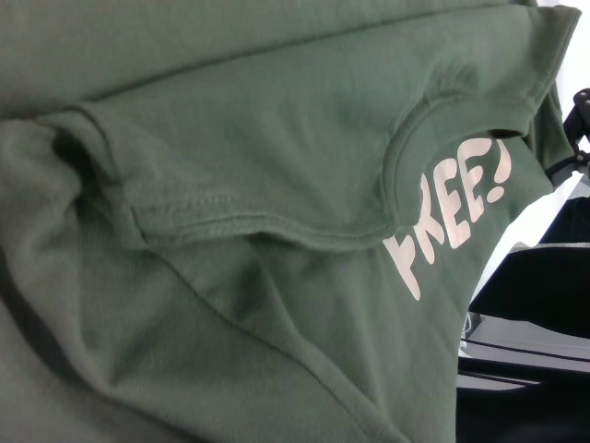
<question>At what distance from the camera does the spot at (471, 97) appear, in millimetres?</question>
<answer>It's 394 mm away.</answer>
